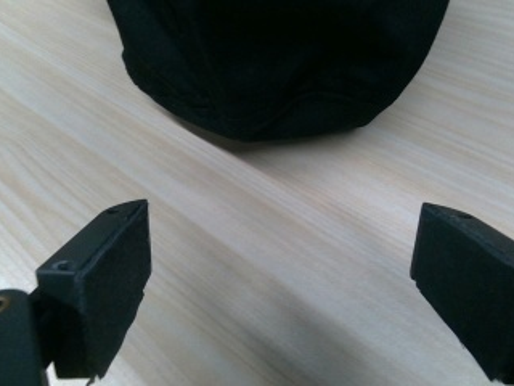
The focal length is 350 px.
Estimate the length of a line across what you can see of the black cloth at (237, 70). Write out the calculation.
Actual size ≈ 13.2 cm
Edges: (129, 70), (416, 70)
Size in the image = 416 - 129 = 287 px
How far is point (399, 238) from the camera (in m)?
0.15
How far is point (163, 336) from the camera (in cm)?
13.4
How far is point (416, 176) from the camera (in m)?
0.17
